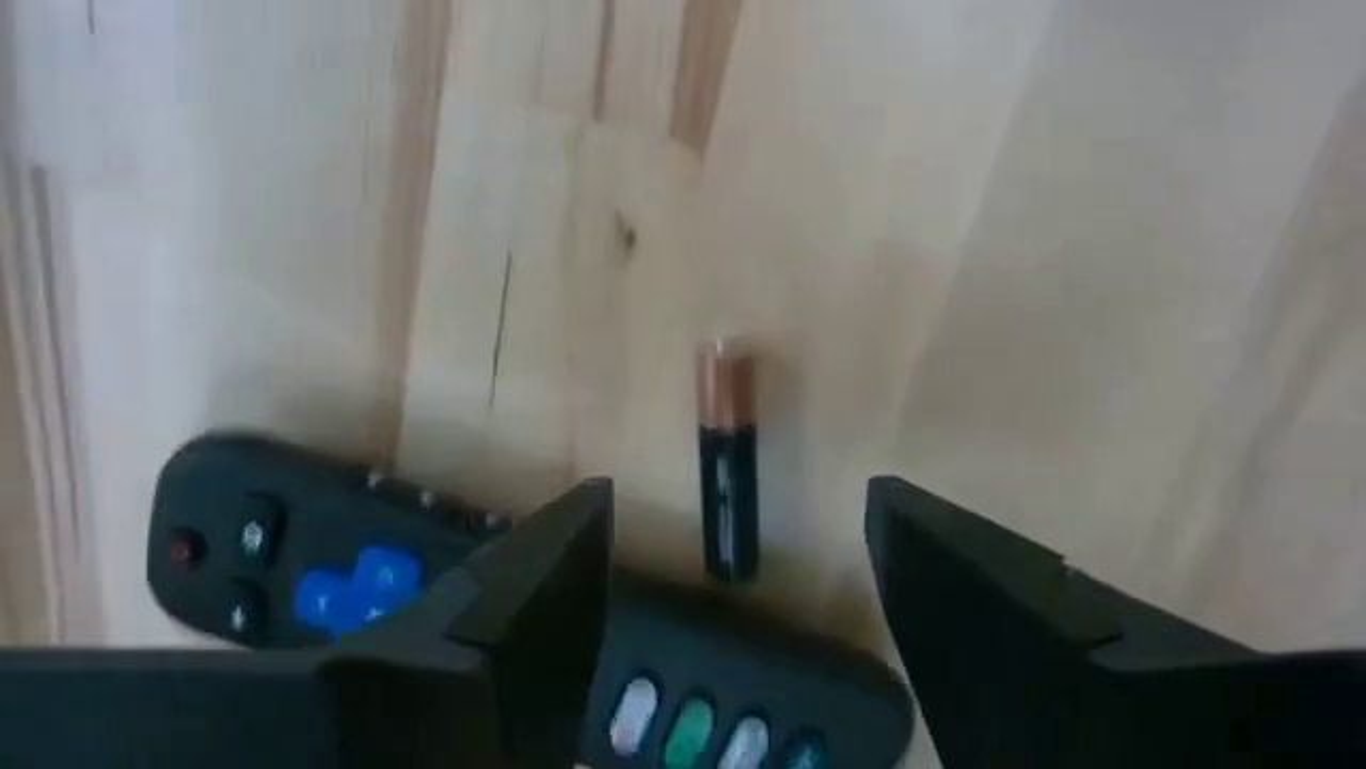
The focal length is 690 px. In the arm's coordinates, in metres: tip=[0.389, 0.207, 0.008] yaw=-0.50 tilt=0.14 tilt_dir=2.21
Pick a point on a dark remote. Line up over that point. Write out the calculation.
Dark remote: at (299, 560)
Where the gripper would land: (752, 494)
Gap right in the picture ≈ -0.075 m
Gap up in the picture ≈ -0.011 m
Picture right, in the arm's axes = (cos(yaw), sin(yaw)) = (cos(-0.50), sin(-0.50)) = (0.878, -0.479)
Picture up, in the arm's axes = (-sin(yaw), cos(yaw)) = (0.479, 0.878)
Move = gap right * picture right + gap up * picture up = -0.075 * (0.878, -0.479) + (-0.011) * (0.479, 0.878) = (-0.071, 0.026) m
New position = tip + move = (0.389, 0.207) + (-0.071, 0.026) = (0.318, 0.233) m
Length of the move = sqrt((-0.071)^2 + 0.026^2) = 0.076 m
Lined up before moving (within 0.02 m)? 0.076 >= 0.02, so no
